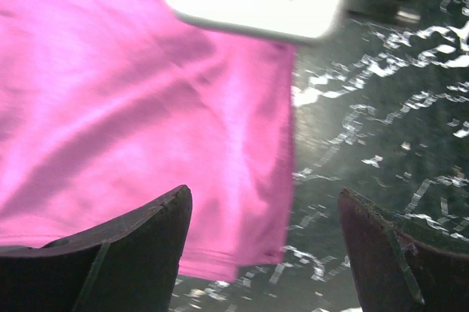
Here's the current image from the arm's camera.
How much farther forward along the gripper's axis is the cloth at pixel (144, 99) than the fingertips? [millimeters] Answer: 92
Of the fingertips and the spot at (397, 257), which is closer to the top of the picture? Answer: the fingertips
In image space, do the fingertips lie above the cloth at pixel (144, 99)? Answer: no
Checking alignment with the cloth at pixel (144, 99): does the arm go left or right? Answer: left
